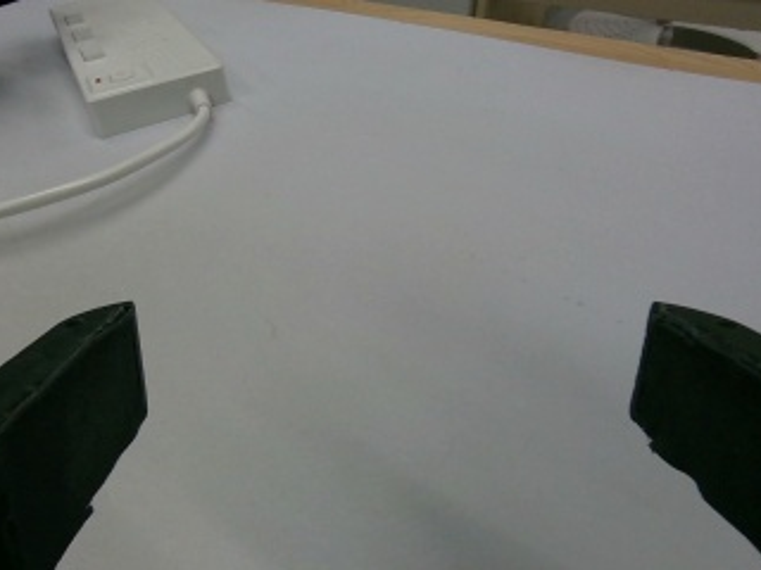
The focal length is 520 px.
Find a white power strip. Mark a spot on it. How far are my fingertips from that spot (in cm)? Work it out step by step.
Where the fingertips would meet: pixel (380, 314), depth ≈ 11.2 cm
White power strip: pixel (139, 58), depth ≈ 34.1 cm
Forward = object depth - fingertip depth = 34.1 - 11.2 = 22.9 cm
Right of the fingertips ≈ -14.1 cm
Down from the fingertips ≈ -15.7 cm
Distance = √(forward² + right² + down²) = √(22.9² + (-14.1)² + (-15.7)²) = 31.1 cm
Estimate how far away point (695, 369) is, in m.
0.078
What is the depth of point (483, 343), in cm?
18.8
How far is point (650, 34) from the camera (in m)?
1.523
